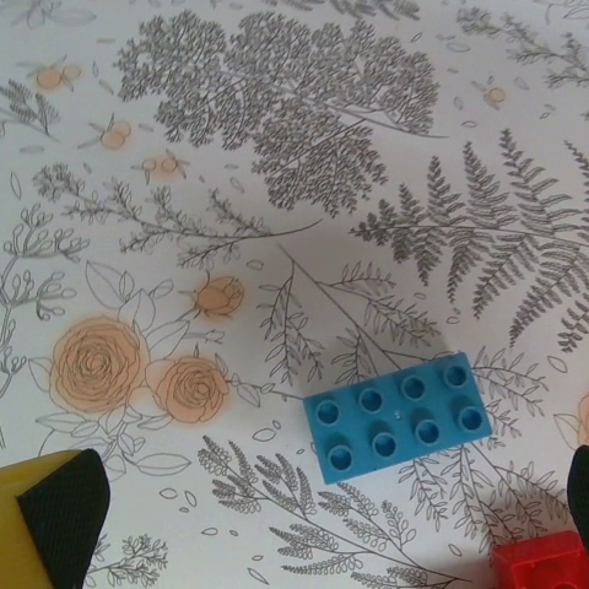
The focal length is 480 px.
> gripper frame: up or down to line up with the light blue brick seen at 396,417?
Down.
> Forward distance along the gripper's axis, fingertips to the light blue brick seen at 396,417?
Around 6.7 cm.
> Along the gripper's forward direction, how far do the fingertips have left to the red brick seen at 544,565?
Around 3.5 cm.
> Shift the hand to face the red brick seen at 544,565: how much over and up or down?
Right 7.2 cm, then down 8.0 cm.
